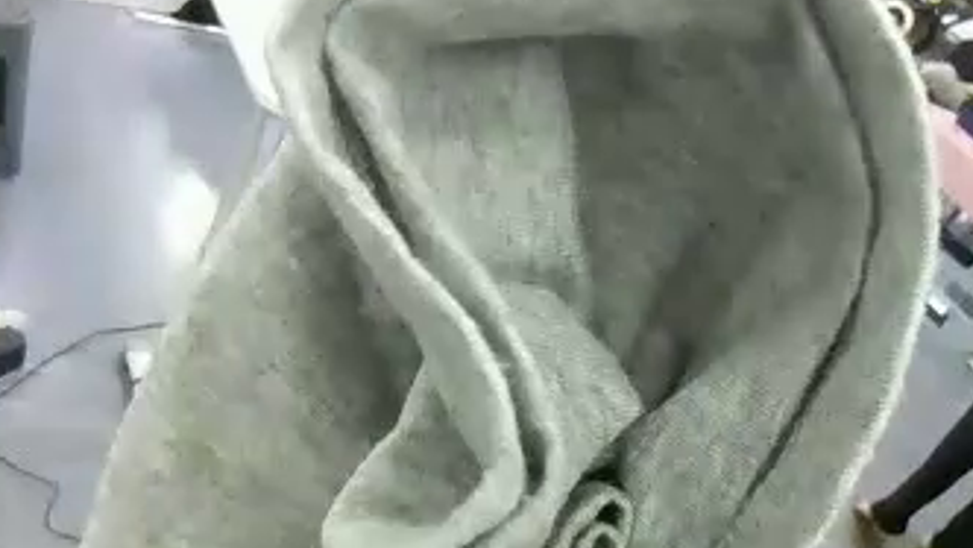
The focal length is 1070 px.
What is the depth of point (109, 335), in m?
2.146
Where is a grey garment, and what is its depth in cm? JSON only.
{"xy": [540, 347], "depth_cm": 11.8}
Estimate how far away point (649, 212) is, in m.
0.124
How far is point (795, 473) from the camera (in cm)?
12.3
